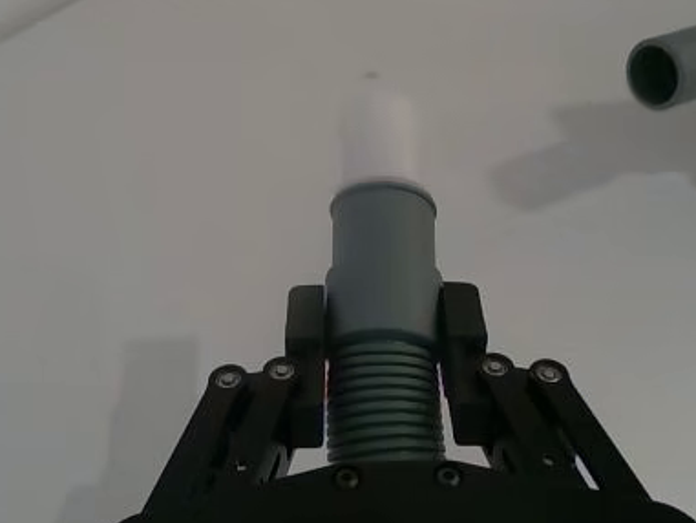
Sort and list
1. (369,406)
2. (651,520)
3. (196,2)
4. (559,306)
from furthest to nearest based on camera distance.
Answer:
(196,2), (559,306), (369,406), (651,520)

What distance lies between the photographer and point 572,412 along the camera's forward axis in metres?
0.143

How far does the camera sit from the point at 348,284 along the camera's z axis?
0.540 feet

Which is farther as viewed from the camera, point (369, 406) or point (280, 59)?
point (280, 59)

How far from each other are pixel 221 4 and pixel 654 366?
0.975 feet

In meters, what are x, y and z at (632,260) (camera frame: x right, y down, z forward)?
(0.120, -0.001, 0.301)

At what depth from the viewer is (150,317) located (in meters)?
0.294

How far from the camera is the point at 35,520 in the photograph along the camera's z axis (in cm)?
25.0

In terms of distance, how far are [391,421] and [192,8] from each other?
1.065 ft

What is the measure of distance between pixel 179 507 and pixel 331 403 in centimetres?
5.0

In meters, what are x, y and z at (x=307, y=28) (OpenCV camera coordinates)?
(-0.022, -0.128, 0.389)

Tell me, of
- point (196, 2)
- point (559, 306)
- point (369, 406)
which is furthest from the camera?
point (196, 2)

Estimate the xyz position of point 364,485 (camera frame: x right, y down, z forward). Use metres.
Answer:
(0.003, 0.036, 0.117)

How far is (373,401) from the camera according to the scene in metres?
0.153

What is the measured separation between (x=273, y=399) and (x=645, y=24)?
0.354 metres

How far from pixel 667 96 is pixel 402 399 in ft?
0.585

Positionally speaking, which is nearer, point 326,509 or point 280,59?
point 326,509

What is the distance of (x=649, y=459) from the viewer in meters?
0.245

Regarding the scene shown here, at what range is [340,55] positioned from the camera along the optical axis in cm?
37.4

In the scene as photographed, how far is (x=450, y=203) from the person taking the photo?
12.26 inches

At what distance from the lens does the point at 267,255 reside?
308mm

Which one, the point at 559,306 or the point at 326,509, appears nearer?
the point at 326,509

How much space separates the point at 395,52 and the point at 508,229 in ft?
0.414
